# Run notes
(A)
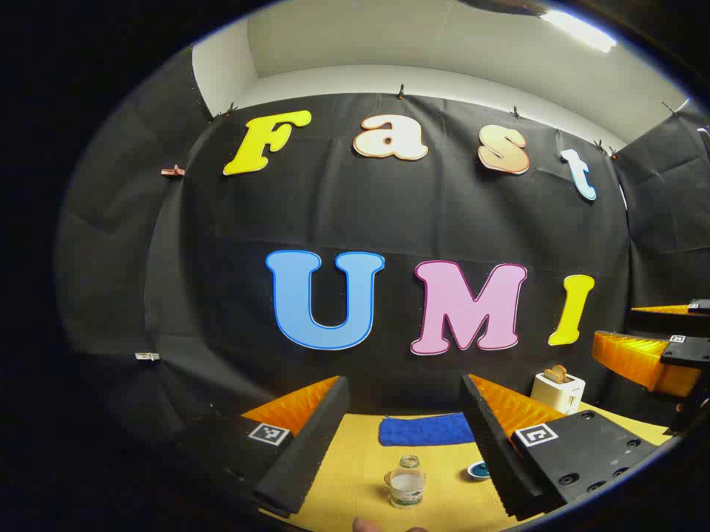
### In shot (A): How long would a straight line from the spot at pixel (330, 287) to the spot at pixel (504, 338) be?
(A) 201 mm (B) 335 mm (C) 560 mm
C

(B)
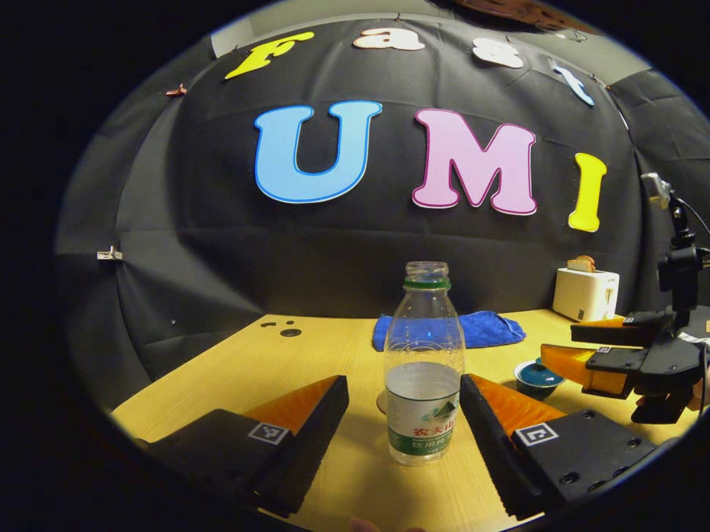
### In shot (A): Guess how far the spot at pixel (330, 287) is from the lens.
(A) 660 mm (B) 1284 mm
A

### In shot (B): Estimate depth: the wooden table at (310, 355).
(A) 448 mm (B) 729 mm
A

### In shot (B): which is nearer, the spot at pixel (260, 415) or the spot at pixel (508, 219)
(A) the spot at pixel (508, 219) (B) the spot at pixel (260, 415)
B

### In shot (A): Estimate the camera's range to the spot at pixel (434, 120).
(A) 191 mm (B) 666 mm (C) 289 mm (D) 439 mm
B

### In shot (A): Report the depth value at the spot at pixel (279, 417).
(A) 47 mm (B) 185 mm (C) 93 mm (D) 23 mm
C

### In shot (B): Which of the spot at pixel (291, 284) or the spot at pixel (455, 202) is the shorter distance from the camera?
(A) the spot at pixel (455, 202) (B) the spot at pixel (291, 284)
A

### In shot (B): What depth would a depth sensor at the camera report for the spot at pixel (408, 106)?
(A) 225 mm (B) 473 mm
B

